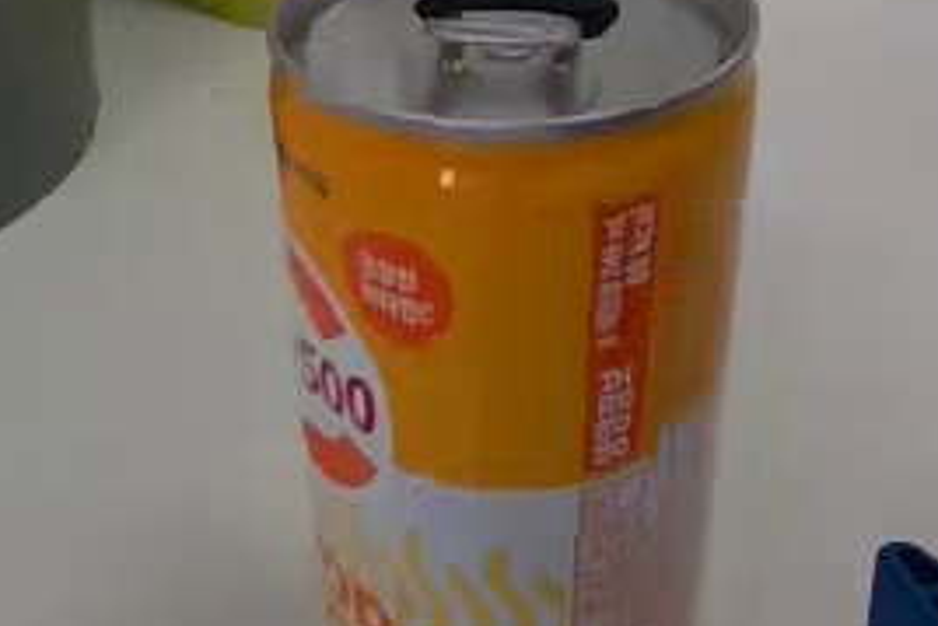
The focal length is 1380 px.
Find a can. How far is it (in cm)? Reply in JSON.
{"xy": [516, 218], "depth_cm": 13.1}
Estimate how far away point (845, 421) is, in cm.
28.0
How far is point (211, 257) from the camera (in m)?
0.34
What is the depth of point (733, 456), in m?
0.27
